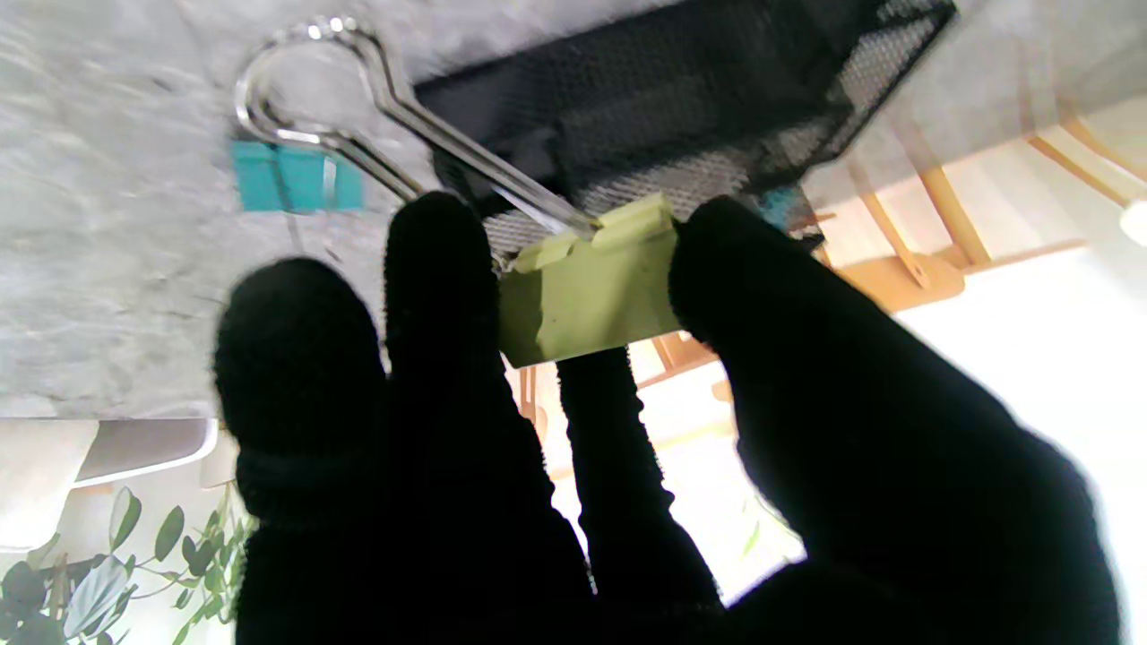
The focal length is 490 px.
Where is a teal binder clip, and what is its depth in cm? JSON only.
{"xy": [297, 176], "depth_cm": 20.8}
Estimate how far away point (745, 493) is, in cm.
40.8
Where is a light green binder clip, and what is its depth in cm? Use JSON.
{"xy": [591, 291], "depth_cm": 11.0}
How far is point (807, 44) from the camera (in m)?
0.209
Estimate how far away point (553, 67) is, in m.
0.195
